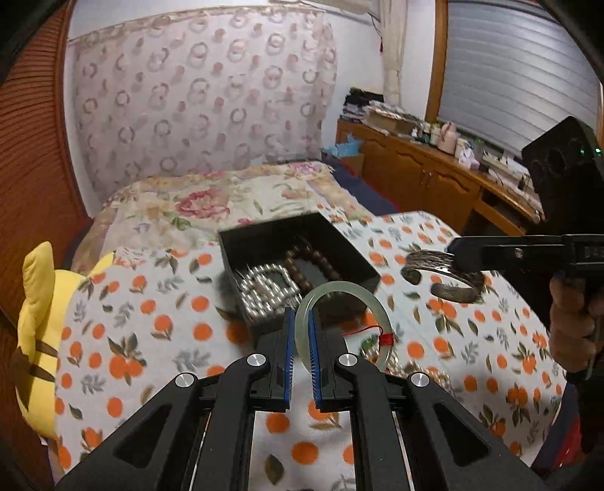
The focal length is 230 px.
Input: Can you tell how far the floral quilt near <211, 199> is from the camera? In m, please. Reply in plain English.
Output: The floral quilt near <211, 199> has a depth from the camera of 1.007 meters.
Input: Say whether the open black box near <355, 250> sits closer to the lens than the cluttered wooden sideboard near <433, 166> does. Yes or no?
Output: Yes.
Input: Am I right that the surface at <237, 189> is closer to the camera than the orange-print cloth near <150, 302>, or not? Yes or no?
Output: No.
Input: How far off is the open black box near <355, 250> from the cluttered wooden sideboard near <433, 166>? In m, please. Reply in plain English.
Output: Straight-line distance, the cluttered wooden sideboard near <433, 166> to the open black box near <355, 250>: 1.419 meters.
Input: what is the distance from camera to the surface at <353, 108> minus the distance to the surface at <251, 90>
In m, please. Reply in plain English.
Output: The range offset of the surface at <353, 108> beyond the surface at <251, 90> is 0.304 meters.
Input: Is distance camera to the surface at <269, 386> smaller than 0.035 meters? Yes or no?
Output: No.
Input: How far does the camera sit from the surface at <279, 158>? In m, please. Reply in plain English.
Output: The picture puts the surface at <279, 158> at a depth of 2.030 meters.
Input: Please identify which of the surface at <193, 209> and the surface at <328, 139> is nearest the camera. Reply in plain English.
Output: Checking the surface at <193, 209> against the surface at <328, 139>, the one with less depth is the surface at <193, 209>.
